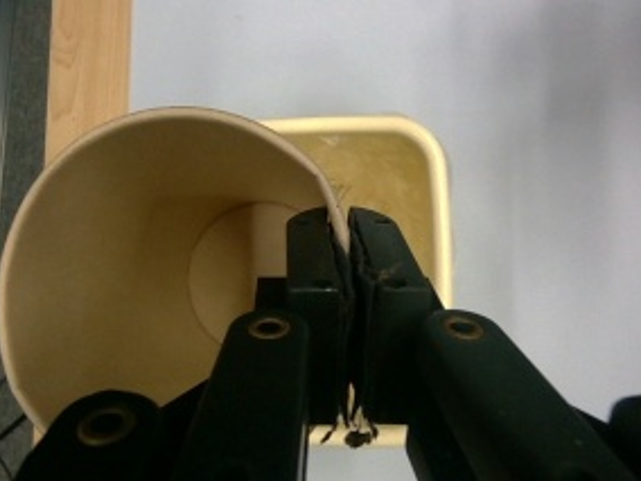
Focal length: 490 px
Checking: how far is the surface at (x=590, y=346) from my camera right now in mm? -> approximately 355 mm
Estimate depth: the surface at (x=77, y=269). (in mm) -> approximately 125 mm
Tell me which of the surface at (x=57, y=357) and the surface at (x=610, y=310) is more distant from the lens. -> the surface at (x=610, y=310)
How far into the scene is the surface at (x=208, y=102), counting from the camera in mm? -> approximately 411 mm
Do you think the surface at (x=585, y=204) or the surface at (x=7, y=452) is closer to the camera? -> the surface at (x=585, y=204)
